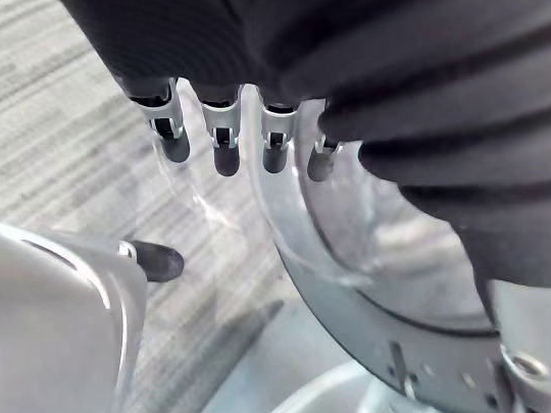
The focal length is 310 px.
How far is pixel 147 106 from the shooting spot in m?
0.131

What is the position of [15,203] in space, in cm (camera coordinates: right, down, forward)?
(-42.0, -0.5, 51.9)

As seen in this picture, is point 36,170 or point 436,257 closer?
point 436,257

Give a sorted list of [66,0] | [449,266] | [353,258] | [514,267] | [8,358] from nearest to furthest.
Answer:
[66,0], [514,267], [8,358], [449,266], [353,258]

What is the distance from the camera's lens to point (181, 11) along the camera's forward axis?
0.066m

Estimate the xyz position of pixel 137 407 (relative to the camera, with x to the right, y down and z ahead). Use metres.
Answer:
(-0.228, 0.333, 0.526)

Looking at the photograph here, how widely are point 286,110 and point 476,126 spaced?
12.2cm

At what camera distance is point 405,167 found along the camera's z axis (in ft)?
0.239

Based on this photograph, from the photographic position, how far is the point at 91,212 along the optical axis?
554 mm

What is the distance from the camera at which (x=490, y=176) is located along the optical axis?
64 millimetres

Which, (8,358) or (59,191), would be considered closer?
(8,358)

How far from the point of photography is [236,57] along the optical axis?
0.076 m

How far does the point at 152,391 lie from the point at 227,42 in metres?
0.616

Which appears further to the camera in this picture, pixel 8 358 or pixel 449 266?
pixel 449 266

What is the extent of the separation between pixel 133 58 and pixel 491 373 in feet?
0.846

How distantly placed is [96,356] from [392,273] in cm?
21.7

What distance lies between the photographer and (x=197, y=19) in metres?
0.068

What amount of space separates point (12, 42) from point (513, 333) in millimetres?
791

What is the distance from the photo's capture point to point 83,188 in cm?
55.7

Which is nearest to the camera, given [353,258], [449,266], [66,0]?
[66,0]

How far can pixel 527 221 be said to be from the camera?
7.1 cm

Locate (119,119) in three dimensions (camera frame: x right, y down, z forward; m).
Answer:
(-0.295, -0.166, 0.600)

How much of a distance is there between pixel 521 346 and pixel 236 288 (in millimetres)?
537
